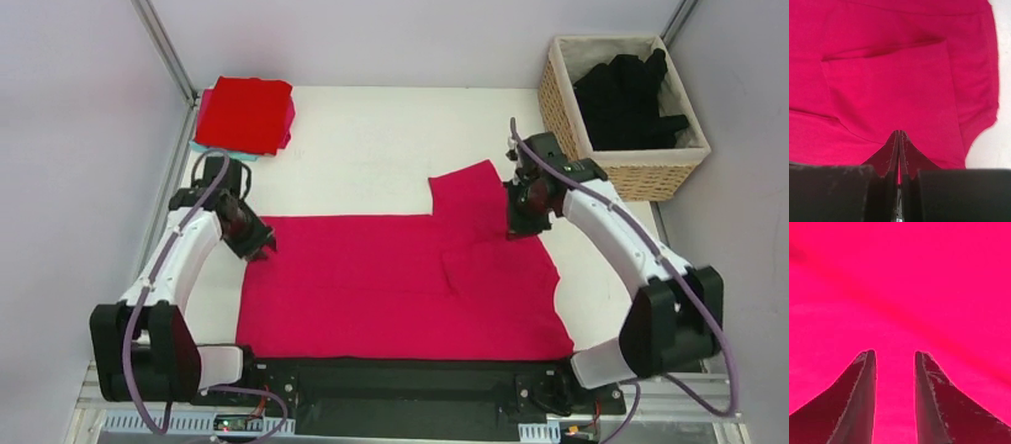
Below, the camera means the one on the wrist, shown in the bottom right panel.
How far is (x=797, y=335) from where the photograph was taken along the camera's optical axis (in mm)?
223

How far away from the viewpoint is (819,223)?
0.18m

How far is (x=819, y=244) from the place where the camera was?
7.50 inches

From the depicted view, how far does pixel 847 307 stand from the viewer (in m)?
0.22

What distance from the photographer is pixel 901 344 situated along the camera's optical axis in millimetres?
248

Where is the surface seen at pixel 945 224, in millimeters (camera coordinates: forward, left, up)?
(201, -21, 51)

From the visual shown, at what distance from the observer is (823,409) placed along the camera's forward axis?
0.308 ft

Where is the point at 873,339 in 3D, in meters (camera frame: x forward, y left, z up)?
(0.240, 0.015, -0.004)

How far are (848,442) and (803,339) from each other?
0.16 metres

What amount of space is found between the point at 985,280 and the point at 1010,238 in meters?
0.03

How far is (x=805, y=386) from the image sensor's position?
254 millimetres

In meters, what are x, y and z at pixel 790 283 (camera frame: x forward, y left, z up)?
(0.198, 0.051, 0.023)

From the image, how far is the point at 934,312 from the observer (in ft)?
0.78

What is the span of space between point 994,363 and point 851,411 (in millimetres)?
200

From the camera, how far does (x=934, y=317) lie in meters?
0.24
